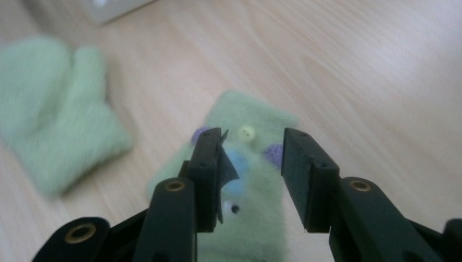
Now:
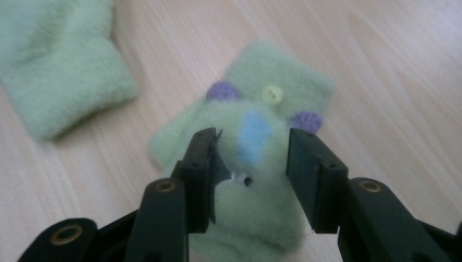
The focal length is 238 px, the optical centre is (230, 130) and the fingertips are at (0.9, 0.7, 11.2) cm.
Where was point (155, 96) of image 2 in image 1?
[147, 145]
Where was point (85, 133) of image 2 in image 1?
[89, 185]
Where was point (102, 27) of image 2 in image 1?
[98, 93]
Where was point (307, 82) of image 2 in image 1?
[274, 119]
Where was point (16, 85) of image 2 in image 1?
[28, 151]
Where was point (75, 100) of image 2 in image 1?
[80, 156]
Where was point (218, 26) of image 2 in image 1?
[196, 79]
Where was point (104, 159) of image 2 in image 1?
[106, 206]
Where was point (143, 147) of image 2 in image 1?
[140, 191]
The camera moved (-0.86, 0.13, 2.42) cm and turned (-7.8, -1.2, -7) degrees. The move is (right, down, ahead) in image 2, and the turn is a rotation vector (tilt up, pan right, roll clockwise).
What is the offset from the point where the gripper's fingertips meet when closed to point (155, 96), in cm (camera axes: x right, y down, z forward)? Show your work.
In image 1: (147, 145)
Lens distortion: small
Corrected for the turn = (147, 145) rotated by (7.8, 1.2, 7) degrees = (153, 103)
Parallax in y = 103 − 96 = 7 px, too small to triangulate
Depth ≈ 14.1 cm
Right of the camera = (x − centre x) × depth / focal length = (155 − 230) × 14.1 / 238 = -4.4 cm
Down from the camera = (y − centre y) × depth / focal length = (96 − 130) × 14.1 / 238 = -2.0 cm
From the fingertips = (right, down, depth) − fingertips = (-4.4, -2.0, 14.1) − (0.9, 0.7, 11.2) = (-5.3, -2.7, 2.9) cm
Would the fingertips close on that exact spot? no
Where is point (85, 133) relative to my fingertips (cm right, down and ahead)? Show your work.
In image 1: (89, 185)
Lens distortion: small
Corrected for the turn = (89, 185) rotated by (7.8, 1.2, 7) degrees = (94, 135)
Parallax in x = 94 − 85 = 9 px, too small to triangulate
Depth ≈ 13.3 cm
Right of the camera = (x − centre x) × depth / focal length = (85 − 230) × 13.3 / 238 = -8.1 cm
Down from the camera = (y − centre y) × depth / focal length = (133 − 130) × 13.3 / 238 = 0.2 cm
From the fingertips = (right, down, depth) − fingertips = (-8.1, 0.2, 13.3) − (0.9, 0.7, 11.2) = (-9.0, -0.5, 2.1) cm
Would the fingertips close on that exact spot? no
